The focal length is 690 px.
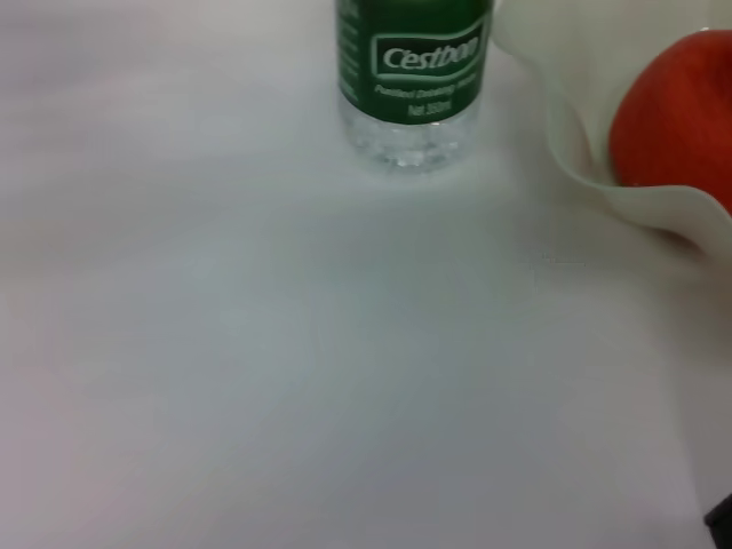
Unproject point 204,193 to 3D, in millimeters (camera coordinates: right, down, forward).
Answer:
(-71, -34, 289)

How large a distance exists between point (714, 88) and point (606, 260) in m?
0.071

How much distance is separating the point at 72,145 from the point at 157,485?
0.538ft

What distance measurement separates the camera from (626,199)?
237 mm

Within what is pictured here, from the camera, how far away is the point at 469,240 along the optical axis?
0.275 m

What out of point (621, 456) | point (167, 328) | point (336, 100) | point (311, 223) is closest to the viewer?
point (621, 456)

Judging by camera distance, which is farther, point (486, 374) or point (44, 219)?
point (44, 219)

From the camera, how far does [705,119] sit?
0.812 feet

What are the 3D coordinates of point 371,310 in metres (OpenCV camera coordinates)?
(-0.001, 0.013, 0.255)

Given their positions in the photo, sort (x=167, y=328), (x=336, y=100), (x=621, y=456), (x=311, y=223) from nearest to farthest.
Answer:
(x=621, y=456) < (x=167, y=328) < (x=311, y=223) < (x=336, y=100)

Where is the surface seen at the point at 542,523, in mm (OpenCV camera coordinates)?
(51, 74, 210)

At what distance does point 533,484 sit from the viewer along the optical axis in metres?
0.217

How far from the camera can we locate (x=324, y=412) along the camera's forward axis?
23.1 centimetres

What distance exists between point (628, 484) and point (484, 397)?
5.1 cm

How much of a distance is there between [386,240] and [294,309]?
4.7cm

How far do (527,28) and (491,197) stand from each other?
0.222ft

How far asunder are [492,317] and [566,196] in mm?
70

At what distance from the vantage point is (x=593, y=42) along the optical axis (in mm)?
321

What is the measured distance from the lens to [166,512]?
211 mm

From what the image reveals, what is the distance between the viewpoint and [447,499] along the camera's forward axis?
21.4 cm

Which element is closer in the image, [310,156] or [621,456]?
[621,456]

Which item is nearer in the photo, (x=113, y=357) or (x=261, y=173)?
(x=113, y=357)

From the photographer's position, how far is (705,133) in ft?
0.807
